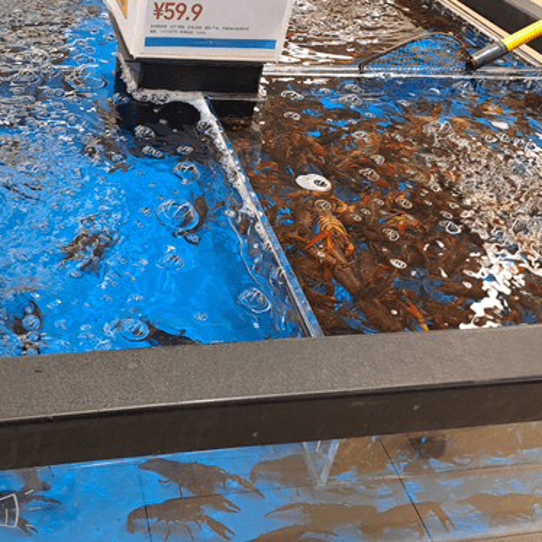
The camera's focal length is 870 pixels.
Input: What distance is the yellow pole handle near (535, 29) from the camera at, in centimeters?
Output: 188
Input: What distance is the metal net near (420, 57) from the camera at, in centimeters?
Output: 197
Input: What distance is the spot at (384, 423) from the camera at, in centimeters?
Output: 103
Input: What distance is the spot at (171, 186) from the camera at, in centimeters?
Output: 158
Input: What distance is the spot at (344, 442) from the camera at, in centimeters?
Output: 103
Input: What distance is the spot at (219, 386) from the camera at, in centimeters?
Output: 100
